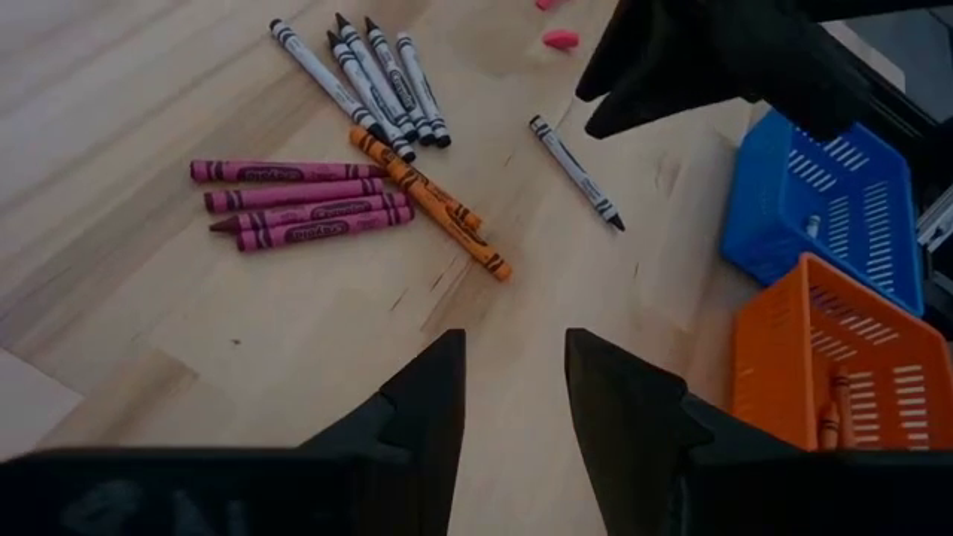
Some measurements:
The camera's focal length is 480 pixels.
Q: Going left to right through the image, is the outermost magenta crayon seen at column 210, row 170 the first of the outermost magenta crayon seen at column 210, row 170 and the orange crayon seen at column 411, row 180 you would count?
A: yes
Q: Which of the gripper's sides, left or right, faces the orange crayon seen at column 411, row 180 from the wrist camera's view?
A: left
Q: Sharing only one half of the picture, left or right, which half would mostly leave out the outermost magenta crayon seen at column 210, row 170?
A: right
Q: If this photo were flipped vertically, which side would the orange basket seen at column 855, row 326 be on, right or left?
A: right
